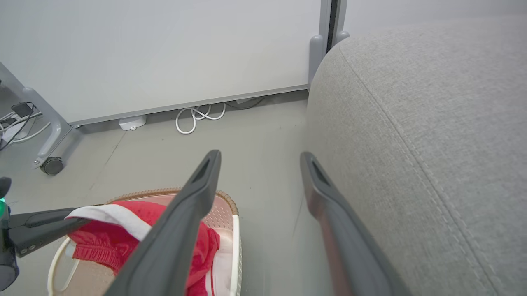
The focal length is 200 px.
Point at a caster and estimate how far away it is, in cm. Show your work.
Pixel: (51, 165)
Edges: (46, 173), (60, 157)
Apparent size = sqrt((60 - 46)^2 + (173 - 157)^2) = 21 px
Actual size: about 6.7 cm
Depth = focal length * actual size / apparent size = 200 * 6.7 / 21 = 63.8 cm
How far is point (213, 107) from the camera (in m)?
0.819
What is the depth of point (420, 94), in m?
0.193
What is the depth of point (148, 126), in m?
0.791
